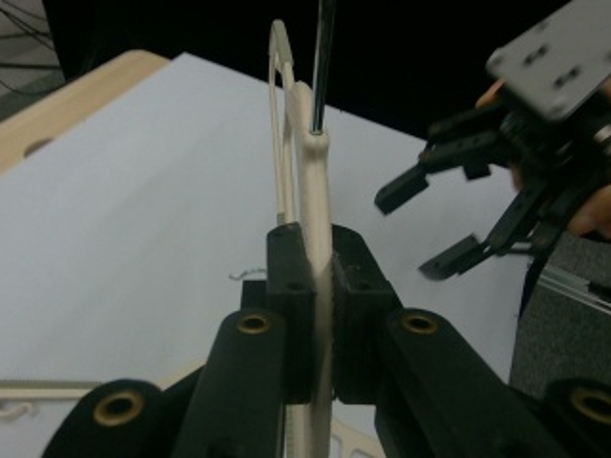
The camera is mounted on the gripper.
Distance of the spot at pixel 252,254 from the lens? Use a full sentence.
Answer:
The estimated depth of the spot at pixel 252,254 from the camera is 0.371m.
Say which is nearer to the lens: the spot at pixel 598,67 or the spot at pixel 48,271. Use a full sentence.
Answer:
Looking at the spot at pixel 598,67 and the spot at pixel 48,271, the camera sits closer to the spot at pixel 598,67.
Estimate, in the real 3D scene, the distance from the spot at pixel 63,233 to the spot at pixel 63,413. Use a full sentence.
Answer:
In the real scene, the spot at pixel 63,233 and the spot at pixel 63,413 are separated by 0.157m, point to point.
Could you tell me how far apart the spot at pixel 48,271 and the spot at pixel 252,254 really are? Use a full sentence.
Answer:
Measured point to point, the spot at pixel 48,271 and the spot at pixel 252,254 are 0.172m apart.
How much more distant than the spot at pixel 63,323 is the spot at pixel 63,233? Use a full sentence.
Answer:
The extra depth of the spot at pixel 63,233 over the spot at pixel 63,323 is 0.049m.
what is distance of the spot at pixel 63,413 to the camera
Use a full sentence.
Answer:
From the lens, the spot at pixel 63,413 is about 0.265m away.
